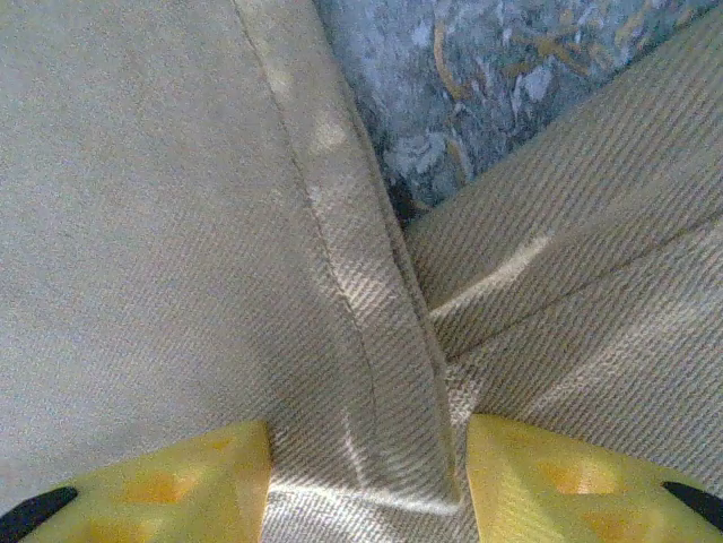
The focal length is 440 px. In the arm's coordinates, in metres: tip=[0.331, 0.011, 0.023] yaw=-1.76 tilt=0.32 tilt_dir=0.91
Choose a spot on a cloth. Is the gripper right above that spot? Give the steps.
Cloth: at (207, 270)
Spot straight below the gripper: (370, 433)
Gap right in the picture ≈ -0.039 m
Gap up in the picture ≈ 0.032 m
Picture right, in the arm's axes = (cos(yaw), sin(yaw)) = (cos(-1.76), sin(-1.76)) = (-0.188, -0.982)
Picture up, in the arm's axes = (-sin(yaw), cos(yaw)) = (0.982, -0.188)
Move = gap right * picture right + gap up * picture up = -0.039 * (-0.188, -0.982) + 0.032 * (0.982, -0.188) = (0.039, 0.032) m
Goal = tip + move = (0.331, 0.011) + (0.039, 0.032) = (0.370, 0.043) m
Distance to move = sqrt(0.039^2 + 0.032^2) = 0.050 m
Lined up (within 0.02 m)? 0.050 >= 0.02, so no
